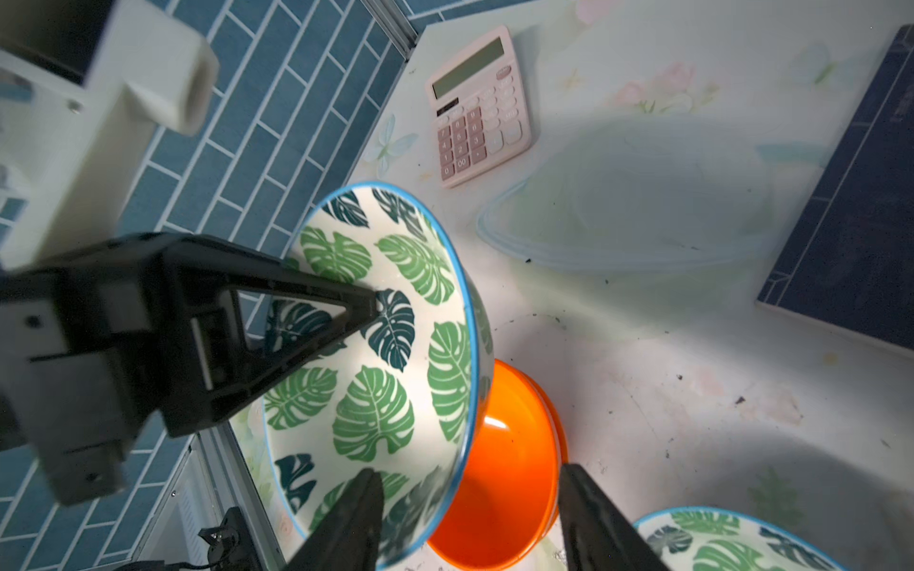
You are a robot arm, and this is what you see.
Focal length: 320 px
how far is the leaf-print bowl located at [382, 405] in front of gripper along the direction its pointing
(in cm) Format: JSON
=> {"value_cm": 6.2}
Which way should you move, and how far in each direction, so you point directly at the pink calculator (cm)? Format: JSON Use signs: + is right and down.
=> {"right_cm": 1.6, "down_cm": -11.2}
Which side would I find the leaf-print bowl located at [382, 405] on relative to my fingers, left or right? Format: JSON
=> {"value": "left"}
